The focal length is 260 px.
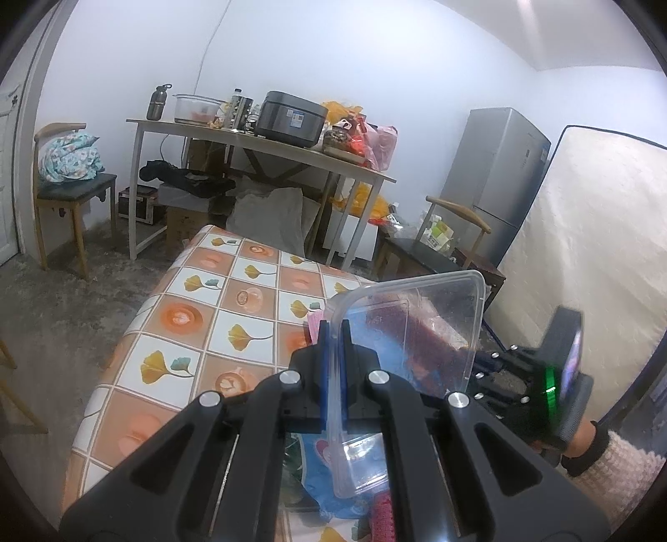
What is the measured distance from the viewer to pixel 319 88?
1.81 m

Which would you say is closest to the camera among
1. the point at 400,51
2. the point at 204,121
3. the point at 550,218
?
the point at 204,121

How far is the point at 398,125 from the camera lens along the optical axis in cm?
196.8

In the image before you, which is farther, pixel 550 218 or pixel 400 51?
pixel 400 51

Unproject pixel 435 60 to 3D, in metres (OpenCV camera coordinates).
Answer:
(0.914, -1.887, 1.661)

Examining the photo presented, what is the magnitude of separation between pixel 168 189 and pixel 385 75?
1938mm

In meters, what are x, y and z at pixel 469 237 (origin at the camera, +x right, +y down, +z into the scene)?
(1.042, -0.217, 1.805)

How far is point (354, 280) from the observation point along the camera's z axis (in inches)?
25.00

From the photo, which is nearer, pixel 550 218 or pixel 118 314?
pixel 118 314

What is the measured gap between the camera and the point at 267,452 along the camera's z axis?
48 millimetres

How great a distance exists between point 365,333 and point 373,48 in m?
2.48

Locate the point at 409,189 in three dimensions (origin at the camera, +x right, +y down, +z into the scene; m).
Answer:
(0.689, -0.707, 2.239)

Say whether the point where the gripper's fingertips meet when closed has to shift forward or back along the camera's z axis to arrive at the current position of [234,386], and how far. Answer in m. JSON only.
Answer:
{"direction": "forward", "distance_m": 0.140}

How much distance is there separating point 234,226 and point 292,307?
1.00 metres

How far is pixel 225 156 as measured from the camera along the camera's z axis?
5.962 feet

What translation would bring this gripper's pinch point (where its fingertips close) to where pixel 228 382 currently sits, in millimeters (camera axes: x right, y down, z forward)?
(-131, 108, 140)

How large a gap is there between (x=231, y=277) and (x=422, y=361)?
40.9 centimetres

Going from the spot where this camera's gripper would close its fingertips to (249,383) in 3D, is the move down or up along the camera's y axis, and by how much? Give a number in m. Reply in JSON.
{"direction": "down", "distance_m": 0.112}

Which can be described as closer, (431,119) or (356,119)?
(356,119)

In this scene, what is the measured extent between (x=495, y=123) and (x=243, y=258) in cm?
208.2

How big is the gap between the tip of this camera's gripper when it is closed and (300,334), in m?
0.28

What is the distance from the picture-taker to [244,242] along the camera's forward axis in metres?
0.62

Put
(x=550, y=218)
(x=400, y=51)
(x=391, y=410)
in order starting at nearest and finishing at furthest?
(x=391, y=410)
(x=550, y=218)
(x=400, y=51)

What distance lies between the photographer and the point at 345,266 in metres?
1.12

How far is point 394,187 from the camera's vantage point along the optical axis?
2.23 m

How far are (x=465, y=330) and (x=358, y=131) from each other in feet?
3.53

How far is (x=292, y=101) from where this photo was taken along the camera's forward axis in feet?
2.74
